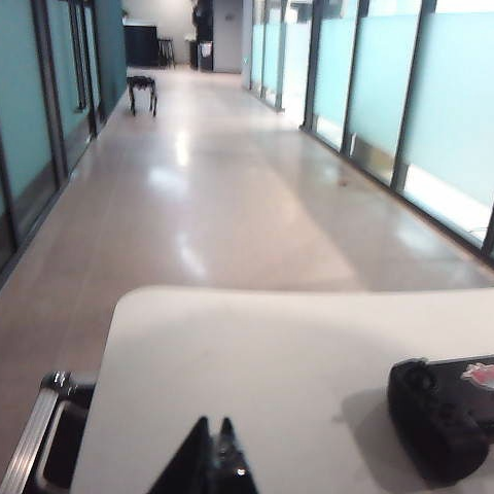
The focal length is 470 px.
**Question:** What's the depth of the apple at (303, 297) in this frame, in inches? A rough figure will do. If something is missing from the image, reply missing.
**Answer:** missing

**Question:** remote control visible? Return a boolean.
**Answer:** true

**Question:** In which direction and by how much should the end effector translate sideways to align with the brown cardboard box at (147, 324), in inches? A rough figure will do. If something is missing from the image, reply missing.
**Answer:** missing

